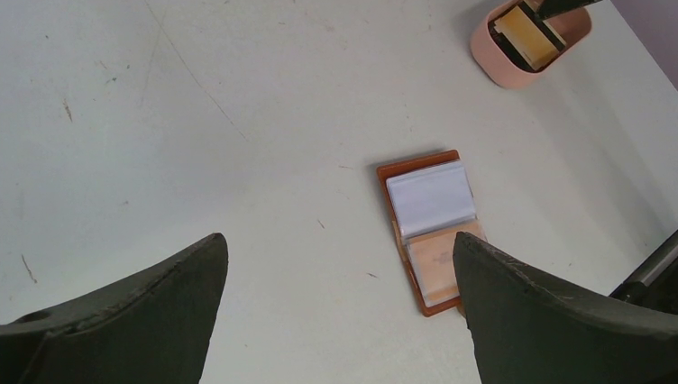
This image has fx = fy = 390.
the camera and the surface at (67,216) less than 80 centimetres apart? Return a boolean.
Answer:
true
Give me the range from the camera to the surface at (213,214). Say it as you would aloud.
Answer:
thirty-six centimetres
Report the depth value at the surface at (598,347). Say it as you would aloud.
Answer:
six centimetres
What's the length of the vector from the surface at (598,347) to the surface at (157,24)? Say it as you would aloud.
Answer:
forty-five centimetres
Between the surface at (213,214) and the surface at (182,282), how far is it? Say it as you would aloud.
Answer:
twenty-six centimetres
